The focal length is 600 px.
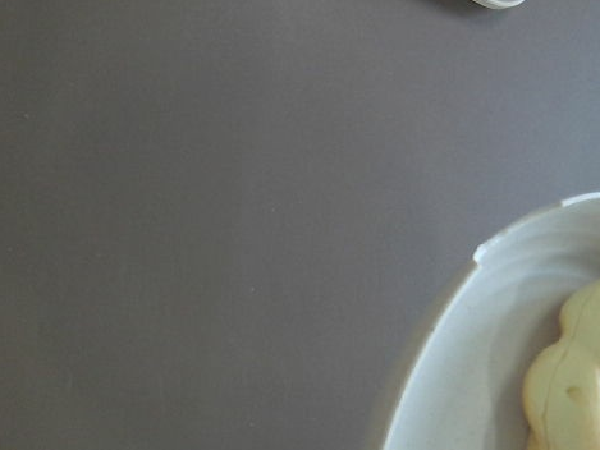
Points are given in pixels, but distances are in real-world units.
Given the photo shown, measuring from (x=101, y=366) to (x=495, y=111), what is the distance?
277 mm

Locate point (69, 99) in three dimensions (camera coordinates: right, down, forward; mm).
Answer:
(-105, -57, 275)

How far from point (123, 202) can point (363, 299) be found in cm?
13.8

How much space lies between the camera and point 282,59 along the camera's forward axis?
0.321 metres

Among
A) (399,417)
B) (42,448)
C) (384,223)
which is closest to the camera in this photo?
(399,417)

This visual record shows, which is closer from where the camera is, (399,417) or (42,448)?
(399,417)

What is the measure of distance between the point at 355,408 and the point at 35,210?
19.0cm

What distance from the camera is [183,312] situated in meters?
0.288

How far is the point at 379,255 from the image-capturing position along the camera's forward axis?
0.336 metres

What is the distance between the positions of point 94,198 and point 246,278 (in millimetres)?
82

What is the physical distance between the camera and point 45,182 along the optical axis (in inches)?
10.52

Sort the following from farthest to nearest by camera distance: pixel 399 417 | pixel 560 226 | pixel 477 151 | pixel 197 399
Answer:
1. pixel 477 151
2. pixel 197 399
3. pixel 560 226
4. pixel 399 417

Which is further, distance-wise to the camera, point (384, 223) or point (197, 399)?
point (384, 223)

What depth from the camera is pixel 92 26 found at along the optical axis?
0.924ft

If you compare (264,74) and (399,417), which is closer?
(399,417)

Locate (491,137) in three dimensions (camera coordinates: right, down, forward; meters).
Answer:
(0.121, -0.055, 0.377)

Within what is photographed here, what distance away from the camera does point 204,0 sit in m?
0.306

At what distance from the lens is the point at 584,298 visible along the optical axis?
181 millimetres

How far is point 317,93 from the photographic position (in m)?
0.328

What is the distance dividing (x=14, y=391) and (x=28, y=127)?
0.380 ft

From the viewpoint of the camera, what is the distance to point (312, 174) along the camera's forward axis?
1.059ft

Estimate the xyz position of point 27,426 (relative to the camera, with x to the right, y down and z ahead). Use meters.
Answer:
(-0.118, 0.087, 0.255)

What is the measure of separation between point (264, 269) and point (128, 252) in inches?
2.69
